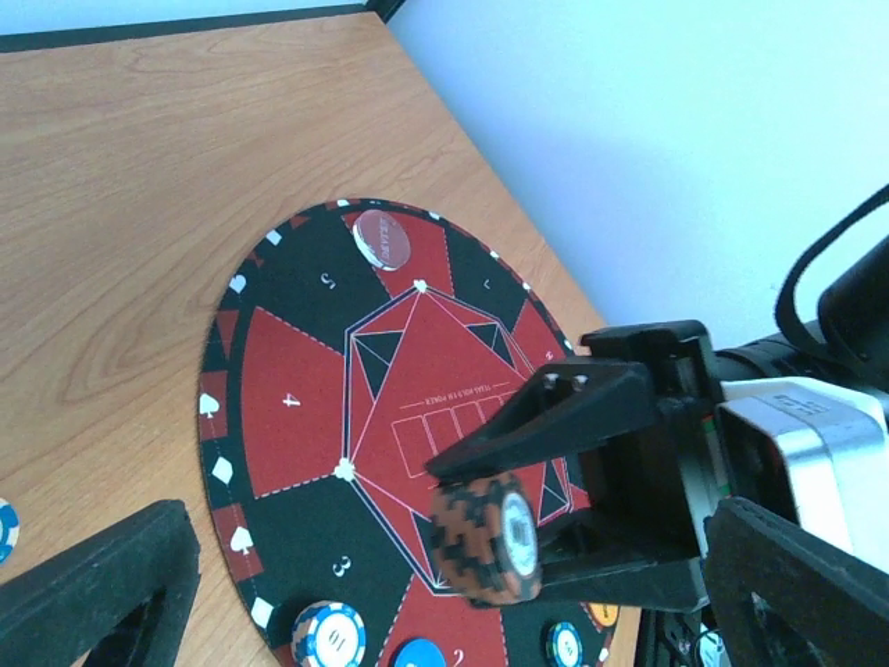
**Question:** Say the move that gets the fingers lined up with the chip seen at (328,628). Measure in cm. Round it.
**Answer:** 7 to the left / 21 down

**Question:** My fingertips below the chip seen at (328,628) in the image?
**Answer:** no

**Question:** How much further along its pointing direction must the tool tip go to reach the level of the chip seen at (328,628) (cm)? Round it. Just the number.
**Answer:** 14

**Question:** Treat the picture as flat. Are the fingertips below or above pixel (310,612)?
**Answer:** above

